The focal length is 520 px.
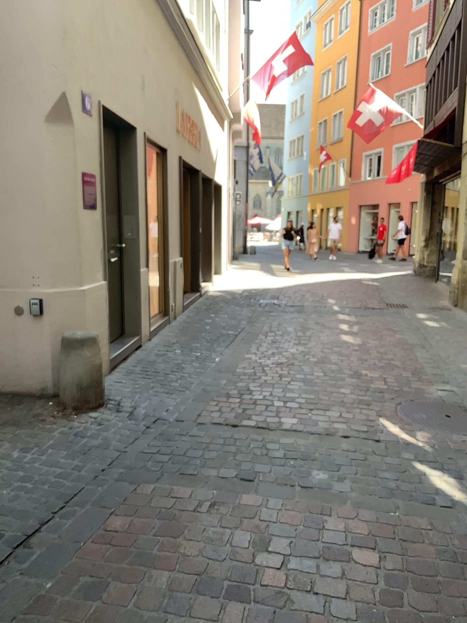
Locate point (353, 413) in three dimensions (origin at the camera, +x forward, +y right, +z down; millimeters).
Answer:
(3850, 869, 765)

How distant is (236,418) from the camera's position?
12.2ft

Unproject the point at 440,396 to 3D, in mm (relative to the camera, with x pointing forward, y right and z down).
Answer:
(4301, 1691, 715)

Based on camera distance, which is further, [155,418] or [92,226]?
[92,226]

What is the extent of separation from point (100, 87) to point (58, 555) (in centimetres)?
381

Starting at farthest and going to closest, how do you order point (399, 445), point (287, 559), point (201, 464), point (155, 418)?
1. point (155, 418)
2. point (399, 445)
3. point (201, 464)
4. point (287, 559)

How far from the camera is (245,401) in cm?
409

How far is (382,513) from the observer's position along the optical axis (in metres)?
2.50

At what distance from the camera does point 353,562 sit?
6.97ft

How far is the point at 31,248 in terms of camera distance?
3.93m

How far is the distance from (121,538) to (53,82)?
314 centimetres

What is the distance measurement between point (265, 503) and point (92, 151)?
3.13 meters

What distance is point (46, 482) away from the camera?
2.77 m

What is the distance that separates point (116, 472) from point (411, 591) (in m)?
1.61

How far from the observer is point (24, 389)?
13.4 feet

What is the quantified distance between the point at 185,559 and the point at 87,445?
4.34 feet

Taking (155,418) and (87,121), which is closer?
(155,418)

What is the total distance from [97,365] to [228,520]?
5.98 ft

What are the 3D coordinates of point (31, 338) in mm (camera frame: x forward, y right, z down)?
(4004, -1552, 219)

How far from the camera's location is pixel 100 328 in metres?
4.48

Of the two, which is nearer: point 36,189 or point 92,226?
point 36,189

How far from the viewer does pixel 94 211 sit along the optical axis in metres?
4.43

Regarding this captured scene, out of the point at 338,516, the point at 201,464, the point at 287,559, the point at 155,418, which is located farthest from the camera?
the point at 155,418
